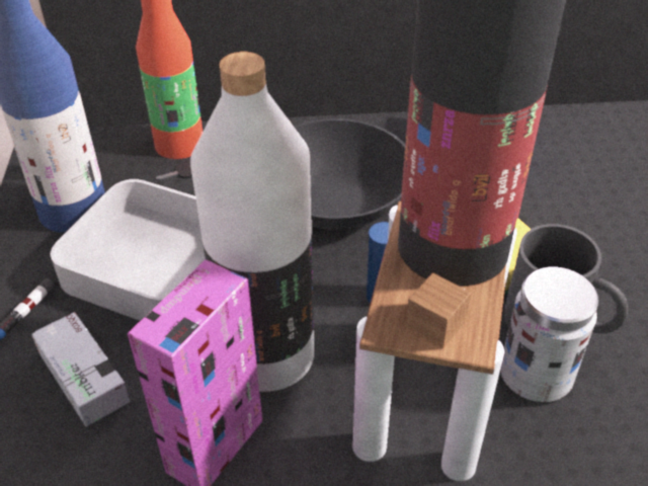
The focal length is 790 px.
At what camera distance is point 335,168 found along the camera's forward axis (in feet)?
3.066

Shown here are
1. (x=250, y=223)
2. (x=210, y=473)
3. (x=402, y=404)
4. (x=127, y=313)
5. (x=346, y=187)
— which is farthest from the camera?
(x=346, y=187)

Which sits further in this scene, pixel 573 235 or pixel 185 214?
pixel 185 214

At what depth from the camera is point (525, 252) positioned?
0.748 m

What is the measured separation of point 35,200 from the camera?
0.850 m

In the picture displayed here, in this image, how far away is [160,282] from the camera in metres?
0.809

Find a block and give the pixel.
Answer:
[437,310]

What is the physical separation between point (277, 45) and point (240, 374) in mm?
746

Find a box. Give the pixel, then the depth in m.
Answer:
(199, 373), 0.559 m

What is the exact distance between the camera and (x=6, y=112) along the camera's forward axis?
771 mm

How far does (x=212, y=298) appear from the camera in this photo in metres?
0.554

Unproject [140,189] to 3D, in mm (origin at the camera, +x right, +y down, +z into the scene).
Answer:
(-203, -59, 875)

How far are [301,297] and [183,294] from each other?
0.126m

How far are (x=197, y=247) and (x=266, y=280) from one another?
0.248 metres

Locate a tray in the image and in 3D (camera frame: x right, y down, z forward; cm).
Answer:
(131,248), at (-20.6, 0.6, 84.6)

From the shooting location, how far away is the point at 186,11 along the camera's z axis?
1.189 meters

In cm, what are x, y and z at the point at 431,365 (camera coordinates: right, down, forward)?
(10.0, 11.3, 73.6)

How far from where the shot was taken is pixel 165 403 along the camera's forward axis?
0.568 metres

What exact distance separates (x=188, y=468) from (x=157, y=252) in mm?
285
